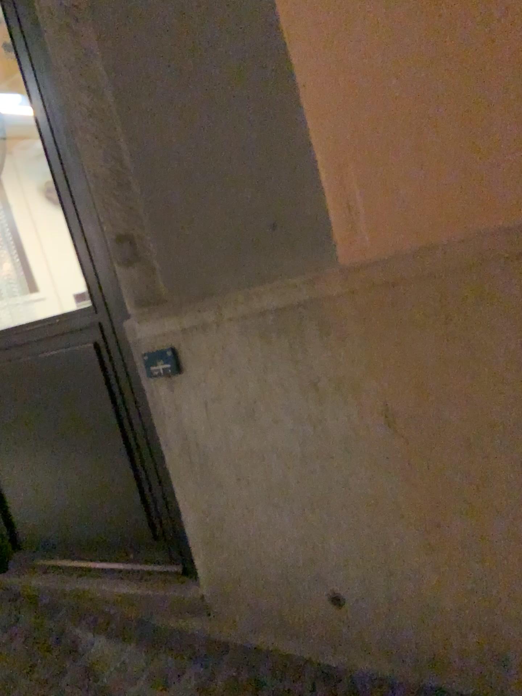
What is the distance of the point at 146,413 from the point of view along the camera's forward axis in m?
1.65

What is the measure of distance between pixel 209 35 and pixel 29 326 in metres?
1.05

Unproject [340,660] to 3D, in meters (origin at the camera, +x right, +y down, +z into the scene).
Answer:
(0.20, 0.81, 1.48)

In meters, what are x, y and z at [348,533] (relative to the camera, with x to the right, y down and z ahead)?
(0.21, 0.46, 1.39)

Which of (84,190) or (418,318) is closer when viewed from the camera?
(418,318)

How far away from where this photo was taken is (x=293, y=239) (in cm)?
131

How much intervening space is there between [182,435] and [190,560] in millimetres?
417

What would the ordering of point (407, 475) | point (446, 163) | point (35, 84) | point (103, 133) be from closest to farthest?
point (446, 163) → point (407, 475) → point (103, 133) → point (35, 84)

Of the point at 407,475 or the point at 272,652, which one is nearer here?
the point at 407,475

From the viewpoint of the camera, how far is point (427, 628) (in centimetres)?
136

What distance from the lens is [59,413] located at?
6.15ft

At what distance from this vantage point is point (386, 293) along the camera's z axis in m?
1.21

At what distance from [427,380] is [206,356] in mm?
546

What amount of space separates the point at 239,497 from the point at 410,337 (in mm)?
639

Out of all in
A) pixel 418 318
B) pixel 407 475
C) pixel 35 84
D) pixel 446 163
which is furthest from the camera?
pixel 35 84

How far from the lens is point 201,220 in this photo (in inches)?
55.5

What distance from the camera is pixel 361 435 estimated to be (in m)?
1.31

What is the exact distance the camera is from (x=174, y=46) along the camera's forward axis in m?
1.33

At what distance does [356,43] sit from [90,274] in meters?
0.94

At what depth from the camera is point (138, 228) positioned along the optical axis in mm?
1505

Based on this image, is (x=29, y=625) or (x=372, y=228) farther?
(x=29, y=625)

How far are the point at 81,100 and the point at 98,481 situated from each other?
1.13 metres

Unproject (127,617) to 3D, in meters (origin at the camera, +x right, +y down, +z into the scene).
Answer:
(-0.41, 0.86, 1.81)
